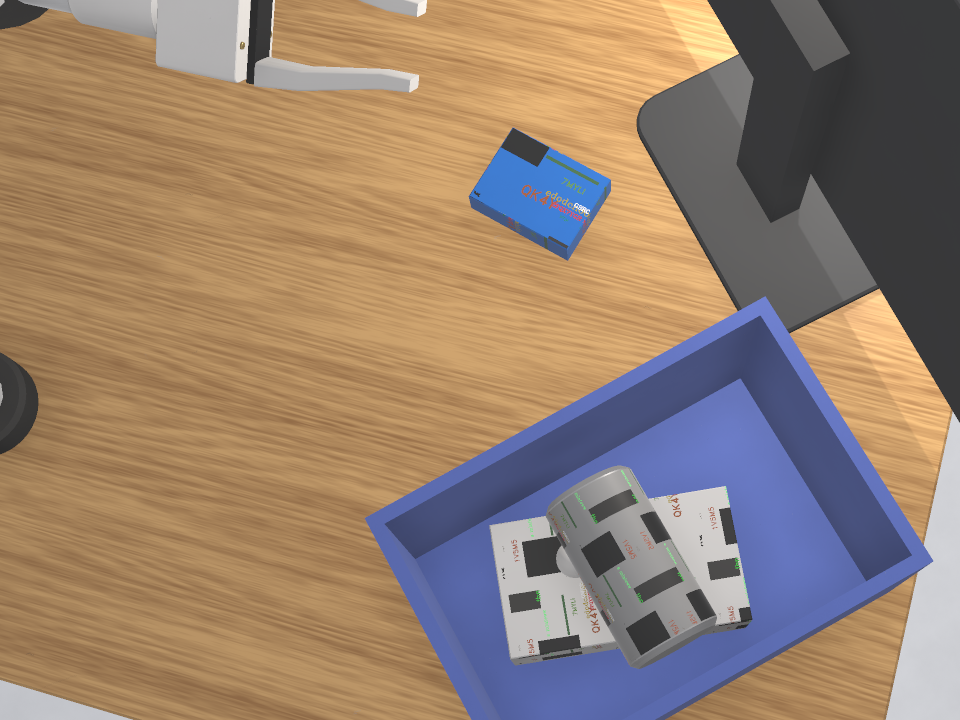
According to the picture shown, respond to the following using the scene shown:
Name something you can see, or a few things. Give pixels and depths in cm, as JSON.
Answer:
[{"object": "monitor", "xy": [844, 129], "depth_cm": 104.1}, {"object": "box", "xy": [540, 193], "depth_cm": 122.3}]

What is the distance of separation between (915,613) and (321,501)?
946 millimetres

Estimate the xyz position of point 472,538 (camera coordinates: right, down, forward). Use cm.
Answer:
(-0.6, 13.3, 118.2)

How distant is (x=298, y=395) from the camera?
4.019ft

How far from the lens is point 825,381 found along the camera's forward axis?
119.5 cm

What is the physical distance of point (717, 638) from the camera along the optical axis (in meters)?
1.149

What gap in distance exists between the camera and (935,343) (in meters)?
1.070

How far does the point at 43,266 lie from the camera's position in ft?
4.166

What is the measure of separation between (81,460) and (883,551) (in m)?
0.605

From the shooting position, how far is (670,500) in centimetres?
111.5

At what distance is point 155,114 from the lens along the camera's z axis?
4.254 feet

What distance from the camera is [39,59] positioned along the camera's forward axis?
4.325 ft

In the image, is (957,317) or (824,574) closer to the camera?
(957,317)

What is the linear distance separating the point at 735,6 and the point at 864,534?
0.387 meters

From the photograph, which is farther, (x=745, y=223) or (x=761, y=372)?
(x=745, y=223)

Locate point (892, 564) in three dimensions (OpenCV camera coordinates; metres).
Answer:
(0.274, 0.136, 1.050)

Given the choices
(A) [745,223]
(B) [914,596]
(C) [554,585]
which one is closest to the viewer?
(C) [554,585]

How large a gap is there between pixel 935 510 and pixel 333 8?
1.013 metres
